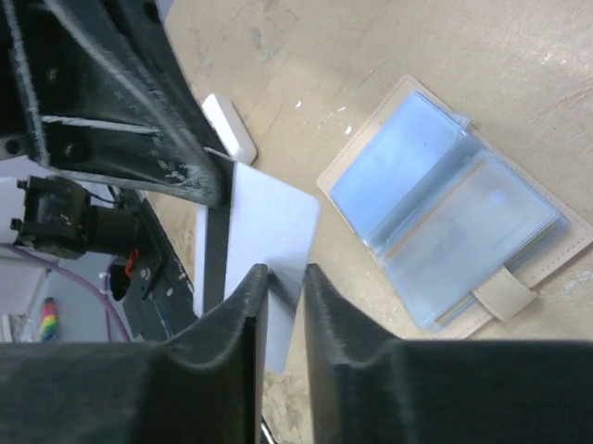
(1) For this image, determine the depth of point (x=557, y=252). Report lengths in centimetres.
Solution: About 20.0 centimetres from the camera.
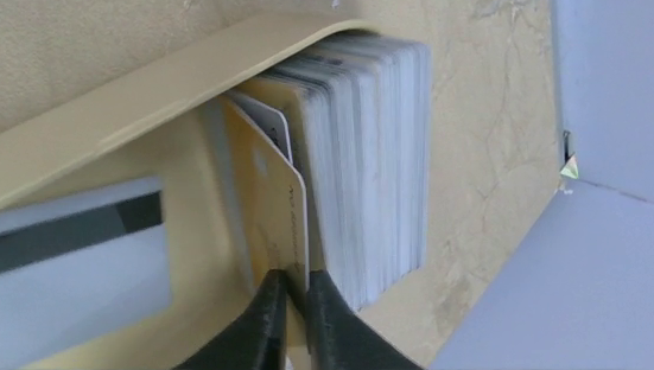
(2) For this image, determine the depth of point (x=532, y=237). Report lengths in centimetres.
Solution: About 46.4 centimetres from the camera.
